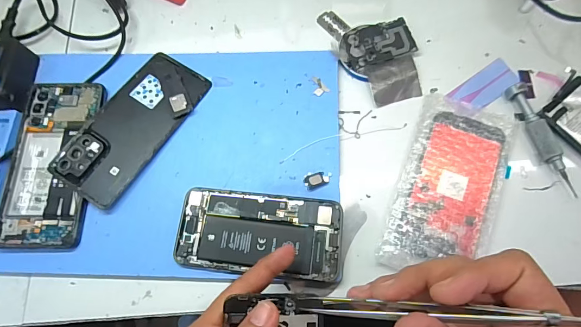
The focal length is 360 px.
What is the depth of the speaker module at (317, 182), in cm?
31.6
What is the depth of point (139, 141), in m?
0.34
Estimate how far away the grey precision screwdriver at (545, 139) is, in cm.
31.9
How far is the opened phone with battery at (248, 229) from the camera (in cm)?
30.3
